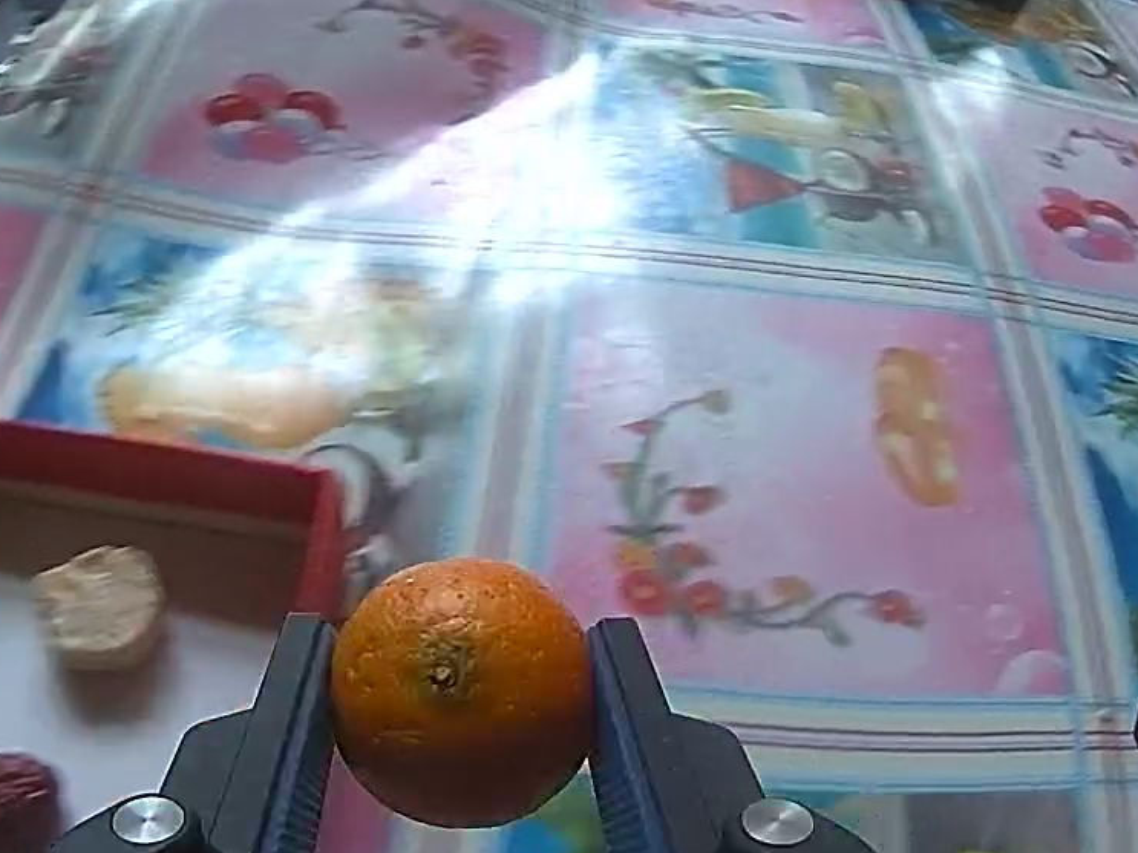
true width of the orange seen at column 463, row 691	3 centimeters
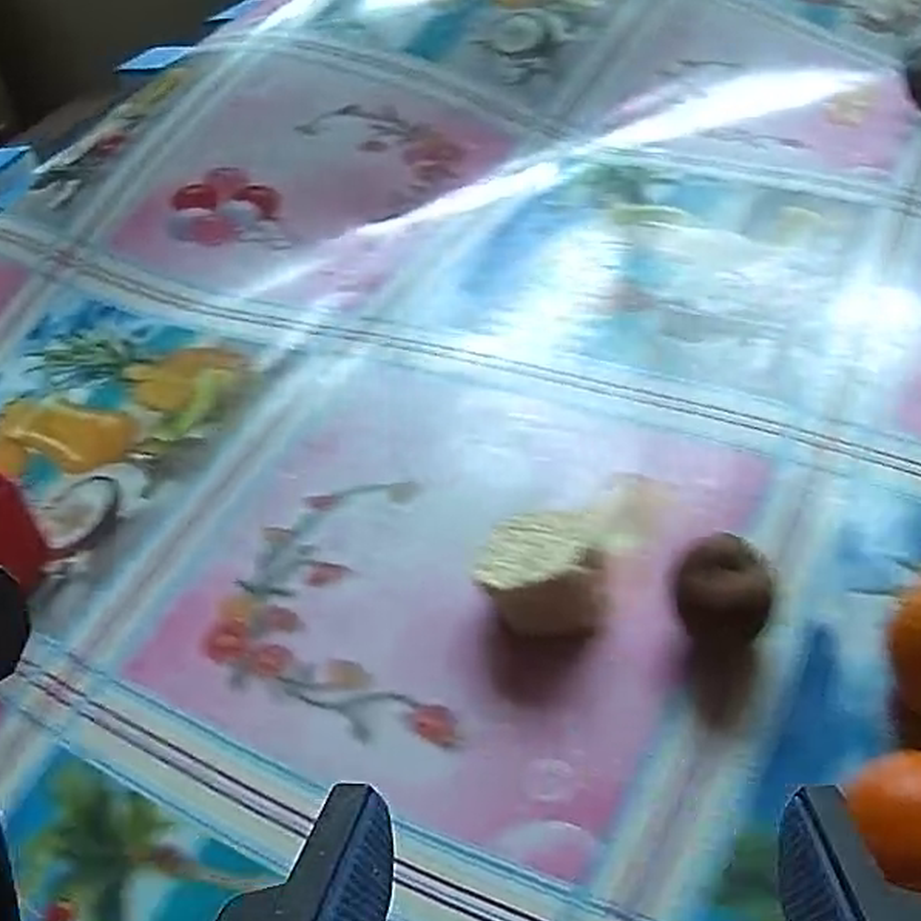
true width of the brown round fruit seen at column 721, row 579	2 centimeters
